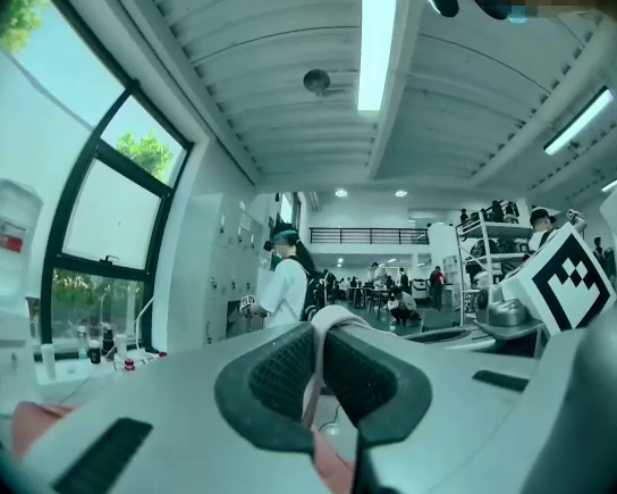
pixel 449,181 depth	87.9 in.
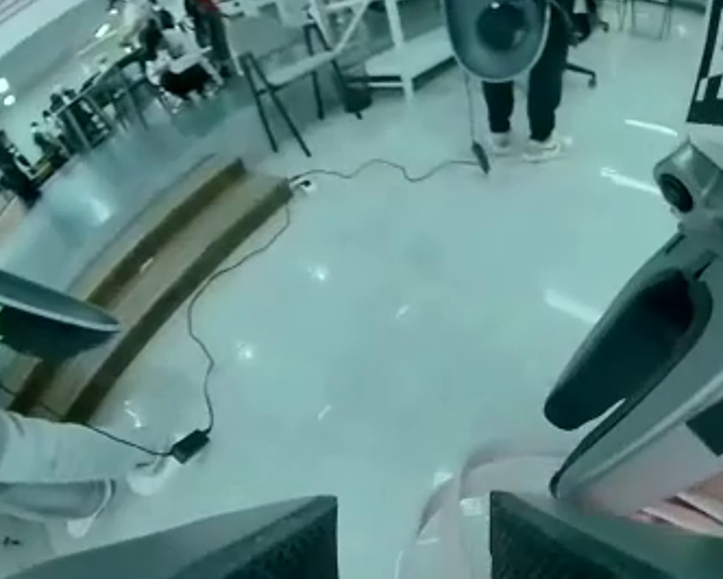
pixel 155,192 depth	69.6 in.
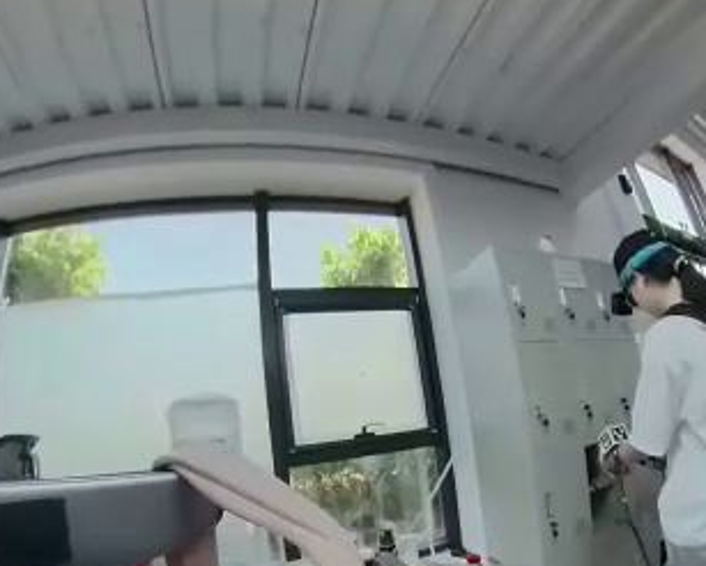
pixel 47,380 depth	58.7 in.
